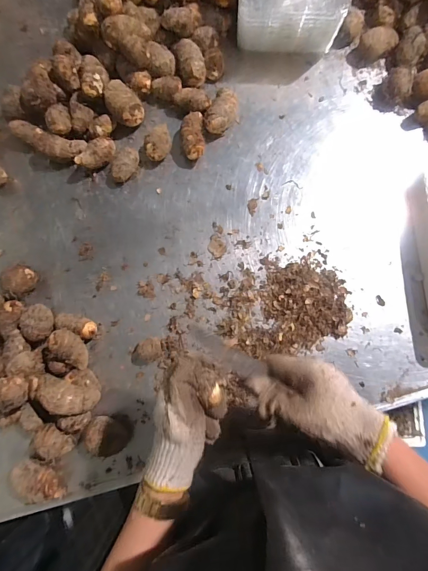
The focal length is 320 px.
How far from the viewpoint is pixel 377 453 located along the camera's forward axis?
0.303 metres

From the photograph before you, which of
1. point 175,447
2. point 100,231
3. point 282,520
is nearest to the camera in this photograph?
point 282,520

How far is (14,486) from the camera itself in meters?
0.474

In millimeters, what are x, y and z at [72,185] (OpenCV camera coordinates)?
(-254, -180, 581)

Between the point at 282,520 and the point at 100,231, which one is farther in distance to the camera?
the point at 100,231

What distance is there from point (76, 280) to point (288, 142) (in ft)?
1.473

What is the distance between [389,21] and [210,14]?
12.49 inches

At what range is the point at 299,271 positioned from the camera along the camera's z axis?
0.543 m

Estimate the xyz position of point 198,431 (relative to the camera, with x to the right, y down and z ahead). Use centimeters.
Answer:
(-1.6, 14.5, 32.2)

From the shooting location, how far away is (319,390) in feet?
1.079

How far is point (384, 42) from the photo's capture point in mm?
568

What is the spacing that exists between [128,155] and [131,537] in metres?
0.526

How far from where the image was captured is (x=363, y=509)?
0.813 feet

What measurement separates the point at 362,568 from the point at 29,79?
2.435ft

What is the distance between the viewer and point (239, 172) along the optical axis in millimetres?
574

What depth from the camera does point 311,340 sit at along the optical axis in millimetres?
526

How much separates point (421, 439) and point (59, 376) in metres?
1.254

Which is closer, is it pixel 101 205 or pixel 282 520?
pixel 282 520

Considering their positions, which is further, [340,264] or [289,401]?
[340,264]

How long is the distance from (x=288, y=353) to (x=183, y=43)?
1.836ft

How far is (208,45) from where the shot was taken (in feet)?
1.898

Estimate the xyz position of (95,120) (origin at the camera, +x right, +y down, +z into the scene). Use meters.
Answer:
(-0.208, -0.288, 0.565)

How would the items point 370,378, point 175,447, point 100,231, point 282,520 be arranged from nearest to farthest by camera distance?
point 282,520 < point 175,447 < point 370,378 < point 100,231
